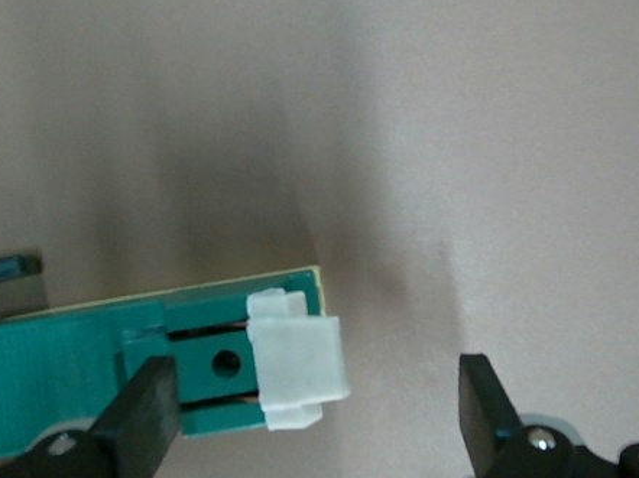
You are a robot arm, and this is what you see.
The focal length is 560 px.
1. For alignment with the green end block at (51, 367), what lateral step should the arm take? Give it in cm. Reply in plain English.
The left/right gap between the gripper fingers and the green end block at (51, 367) measures 9.0 cm left.
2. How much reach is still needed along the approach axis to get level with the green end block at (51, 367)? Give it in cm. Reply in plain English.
The green end block at (51, 367) lies ahead of the gripper tips, along the gripper axis, by 2.2 cm.
